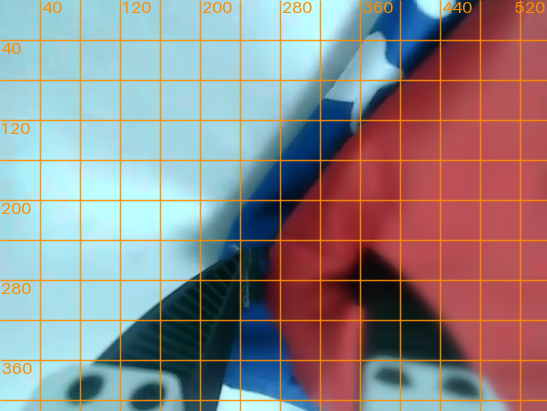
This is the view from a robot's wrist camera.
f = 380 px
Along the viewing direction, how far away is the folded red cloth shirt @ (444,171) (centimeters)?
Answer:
approximately 12.7 centimeters
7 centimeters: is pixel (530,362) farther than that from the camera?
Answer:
yes
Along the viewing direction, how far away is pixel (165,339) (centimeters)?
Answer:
approximately 9.0 centimeters
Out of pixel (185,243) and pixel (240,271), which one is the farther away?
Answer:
pixel (185,243)
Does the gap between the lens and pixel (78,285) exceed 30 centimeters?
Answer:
no
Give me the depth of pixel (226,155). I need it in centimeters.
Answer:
approximately 13.3 centimeters
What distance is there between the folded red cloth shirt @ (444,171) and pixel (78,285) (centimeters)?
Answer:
approximately 13.8 centimeters
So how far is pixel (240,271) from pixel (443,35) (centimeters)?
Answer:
approximately 9.3 centimeters
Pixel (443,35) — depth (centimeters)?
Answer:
approximately 11.4 centimeters
